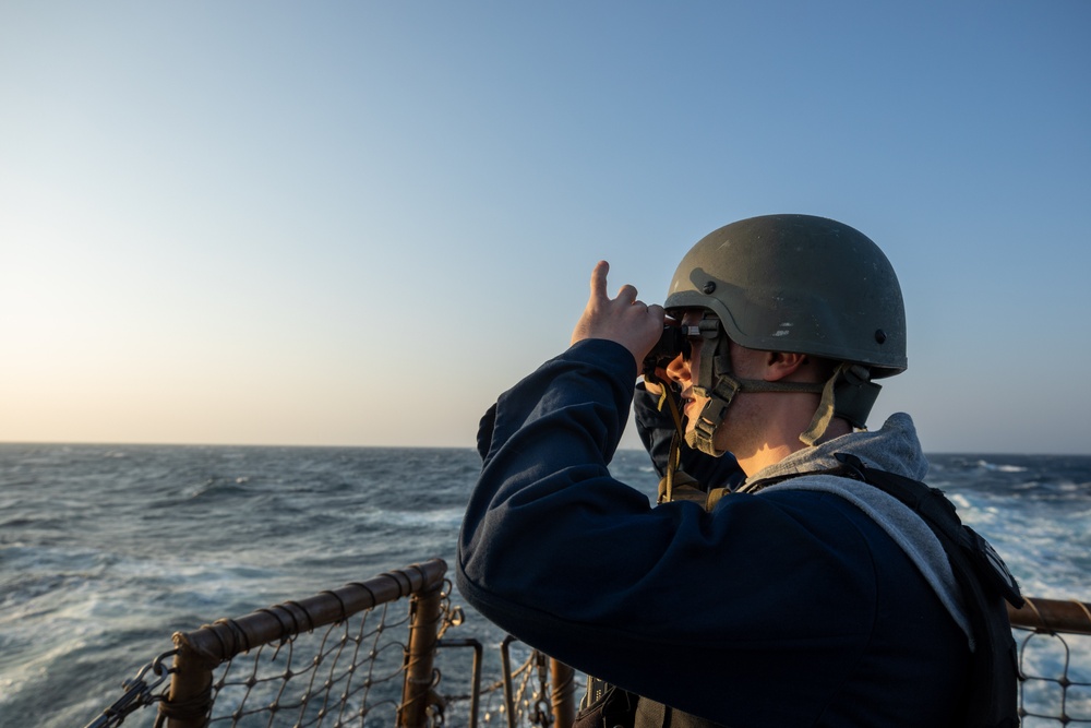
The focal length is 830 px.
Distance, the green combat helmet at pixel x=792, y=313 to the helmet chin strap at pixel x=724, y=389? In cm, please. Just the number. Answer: 11.1
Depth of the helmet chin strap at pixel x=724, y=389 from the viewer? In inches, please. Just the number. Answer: 36.6
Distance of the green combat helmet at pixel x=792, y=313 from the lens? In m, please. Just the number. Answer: 0.913
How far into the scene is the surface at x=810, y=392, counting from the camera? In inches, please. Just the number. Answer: 36.2
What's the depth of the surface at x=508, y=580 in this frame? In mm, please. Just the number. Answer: 669
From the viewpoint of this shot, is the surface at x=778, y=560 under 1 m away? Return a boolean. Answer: True
